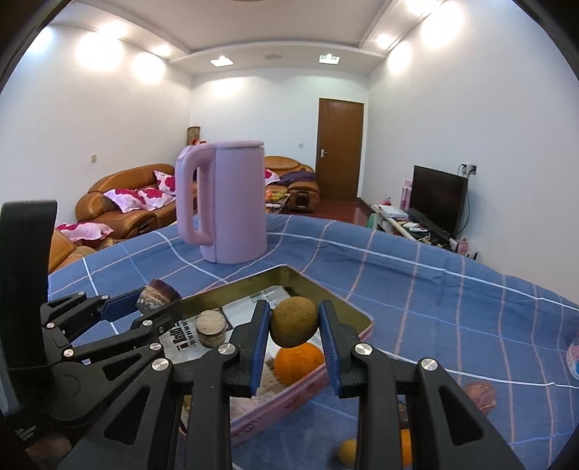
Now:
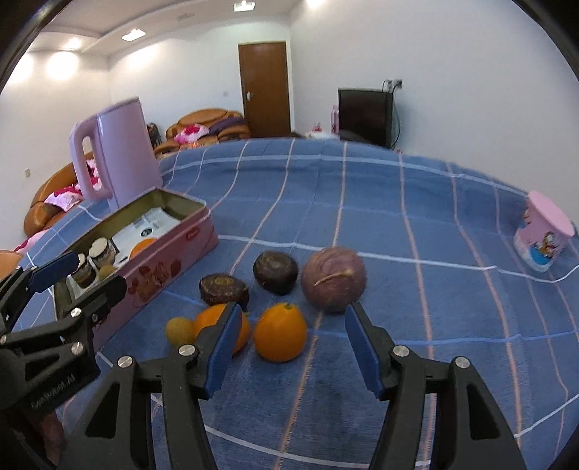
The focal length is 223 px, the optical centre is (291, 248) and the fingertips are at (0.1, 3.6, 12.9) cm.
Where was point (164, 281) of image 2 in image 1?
[316, 392]
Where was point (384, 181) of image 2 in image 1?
[490, 302]
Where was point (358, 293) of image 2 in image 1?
[488, 414]
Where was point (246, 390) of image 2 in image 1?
out of view
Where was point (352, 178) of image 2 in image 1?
[467, 296]
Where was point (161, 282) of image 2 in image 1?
[315, 393]
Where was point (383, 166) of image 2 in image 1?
[491, 287]
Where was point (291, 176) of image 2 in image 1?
[415, 284]
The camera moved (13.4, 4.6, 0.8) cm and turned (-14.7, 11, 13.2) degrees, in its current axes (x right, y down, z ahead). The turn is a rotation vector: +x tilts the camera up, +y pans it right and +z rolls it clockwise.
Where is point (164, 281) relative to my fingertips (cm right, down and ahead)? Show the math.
Match in image 1: (316, 392)
Lens distortion: too large to triangulate
Depth by eye ≈ 19.0 cm
Right of the camera ≈ -12.4 cm
Down from the camera ≈ 3.1 cm
From the fingertips = (right, down, depth) − fingertips = (-12.4, 3.1, 19.0) − (0.1, 3.6, 12.9) = (-12.5, -0.5, 6.1) cm
Between the fingers? no
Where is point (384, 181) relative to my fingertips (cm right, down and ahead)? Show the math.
Match in image 1: (490, 302)
Lens distortion: too large to triangulate
Depth by eye ≈ 29.7 cm
Right of the camera ≈ 13.6 cm
Down from the camera ≈ -9.9 cm
From the fingertips = (right, down, depth) − fingertips = (13.6, -9.9, 29.7) − (0.1, 3.6, 12.9) = (13.5, -13.5, 16.8) cm
Between the fingers? no
